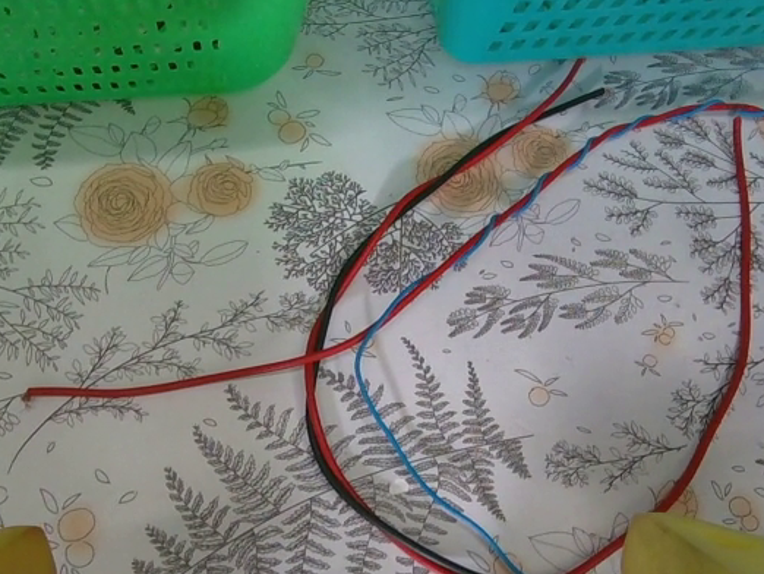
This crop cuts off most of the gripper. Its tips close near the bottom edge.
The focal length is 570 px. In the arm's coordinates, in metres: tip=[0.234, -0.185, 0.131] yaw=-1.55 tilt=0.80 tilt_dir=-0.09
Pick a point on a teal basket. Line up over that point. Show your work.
Teal basket: pixel (485, 24)
Spot straight below the gripper: (300, 547)
Gap right in the picture ≈ 0.074 m
Gap up in the picture ≈ 0.205 m
Picture right, in the arm's axes = (cos(yaw), sin(yaw)) = (cos(-1.55), sin(-1.55)) = (0.021, -1.000)
Picture up, in the arm's axes = (-sin(yaw), cos(yaw)) = (1.000, 0.021)
Move = gap right × picture right + gap up × picture up = 0.074 × (0.021, -1.000) + 0.205 × (1.000, 0.021) = (0.207, -0.070) m
New position = tip + move = (0.234, -0.185) + (0.207, -0.070) = (0.441, -0.255) m
Length of the move = √(0.207² + (-0.070)²) = 0.219 m
Lined up already (within 0.02 m)? 0.219 ≥ 0.02, so no
